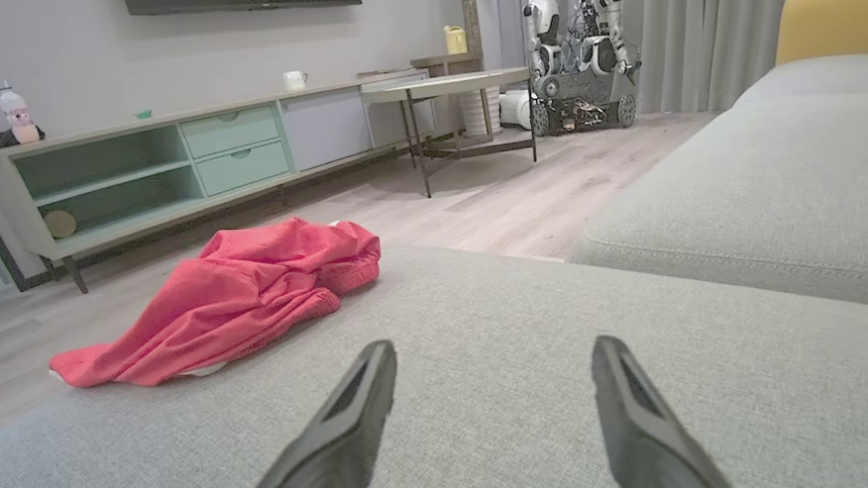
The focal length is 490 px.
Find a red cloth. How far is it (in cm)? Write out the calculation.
Pixel: (269, 277)
Endpoints: (192, 259), (242, 357)
Apparent size = sqrt((242 - 192)^2 + (357 - 259)^2) = 110 px
Physical size ≈ 8.3 cm
Distance = focal length * physical size / apparent size = 490 * 8.3 / 110 = 37.0 cm
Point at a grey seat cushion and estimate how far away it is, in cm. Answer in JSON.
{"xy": [854, 198], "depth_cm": 54.4}
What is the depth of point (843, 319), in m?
0.326
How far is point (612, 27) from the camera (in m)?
3.034
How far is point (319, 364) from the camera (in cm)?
35.4
